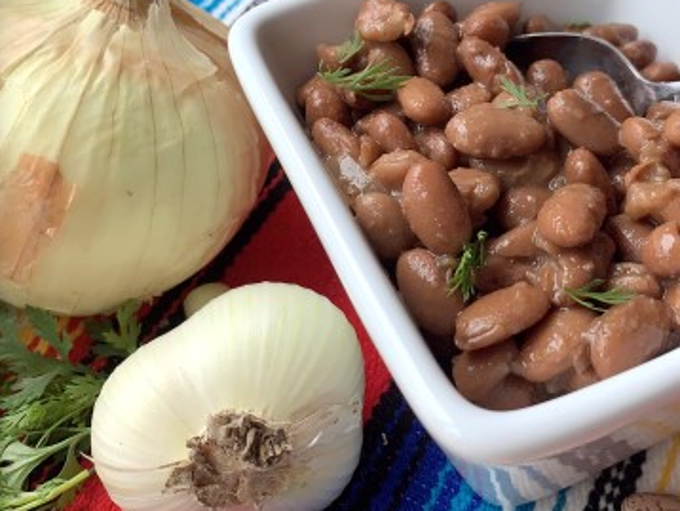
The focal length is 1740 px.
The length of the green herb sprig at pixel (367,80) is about 2.0 cm.
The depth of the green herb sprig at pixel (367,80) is 39.7 cm.
